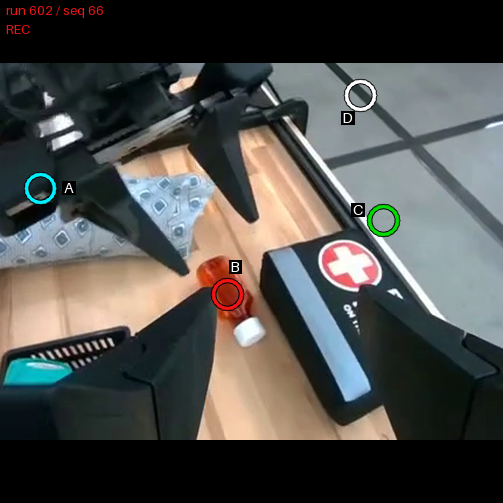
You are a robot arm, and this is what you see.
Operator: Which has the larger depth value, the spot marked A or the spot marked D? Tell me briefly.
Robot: The farther one is the spot marked D.
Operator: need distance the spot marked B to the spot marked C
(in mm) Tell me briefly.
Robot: About 1399 millimetres, straight-line.
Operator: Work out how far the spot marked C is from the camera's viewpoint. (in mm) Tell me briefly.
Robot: I'd estimate 1667 millimetres.
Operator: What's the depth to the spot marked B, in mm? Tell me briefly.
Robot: The camera is 424 millimetres from the spot marked B.
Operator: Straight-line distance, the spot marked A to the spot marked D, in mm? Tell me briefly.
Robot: Around 2385 millimetres.
